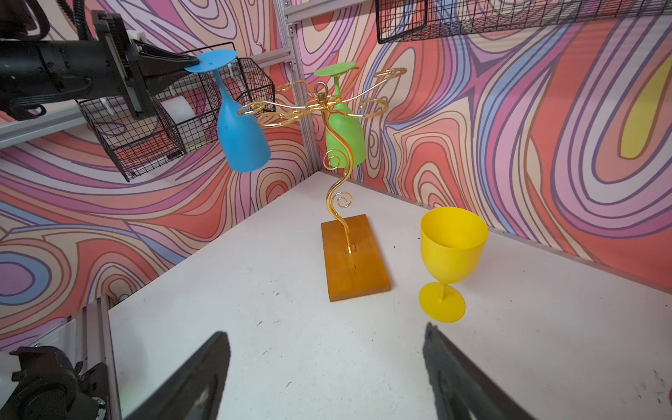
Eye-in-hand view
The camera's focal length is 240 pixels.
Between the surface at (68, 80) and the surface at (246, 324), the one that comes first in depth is the surface at (68, 80).
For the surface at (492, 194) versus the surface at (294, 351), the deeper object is the surface at (492, 194).
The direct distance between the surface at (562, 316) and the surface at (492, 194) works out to 24.5 centimeters.
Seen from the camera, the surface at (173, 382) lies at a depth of 6.8 centimeters.
